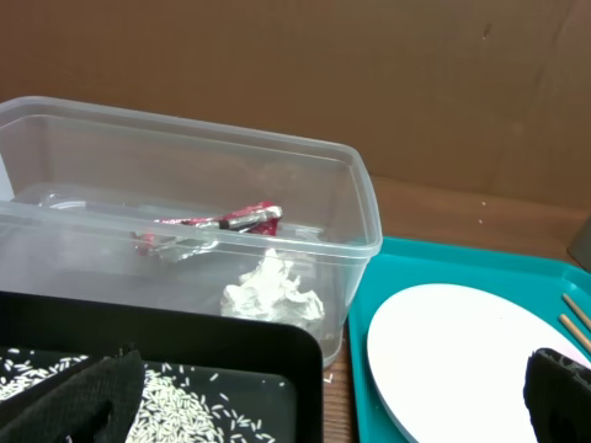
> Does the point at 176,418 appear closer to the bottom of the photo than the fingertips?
Yes.
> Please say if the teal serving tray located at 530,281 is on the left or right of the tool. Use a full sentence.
To center on the teal serving tray located at 530,281, the arm must translate right.
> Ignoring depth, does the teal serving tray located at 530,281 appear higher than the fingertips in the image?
Yes.
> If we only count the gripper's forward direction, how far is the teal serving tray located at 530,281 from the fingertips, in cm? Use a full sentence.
The along-axis distance from the fingertips to the teal serving tray located at 530,281 works out to 30.4 cm.
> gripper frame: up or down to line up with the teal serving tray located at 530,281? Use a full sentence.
For pointing at the teal serving tray located at 530,281, the required vertical shift in the tool frame is down.
